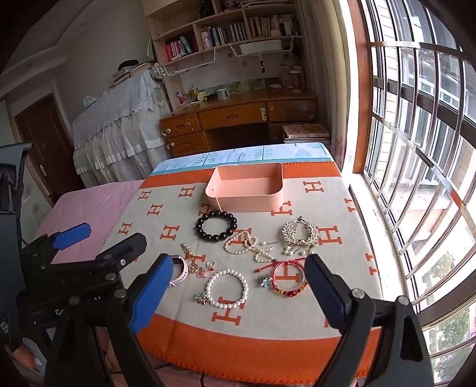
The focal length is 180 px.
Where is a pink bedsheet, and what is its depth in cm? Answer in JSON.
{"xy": [98, 206], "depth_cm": 84.9}
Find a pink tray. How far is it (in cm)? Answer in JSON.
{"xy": [250, 187], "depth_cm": 46.2}
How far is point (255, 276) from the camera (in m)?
0.29
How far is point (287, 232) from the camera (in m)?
0.34
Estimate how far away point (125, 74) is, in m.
1.13
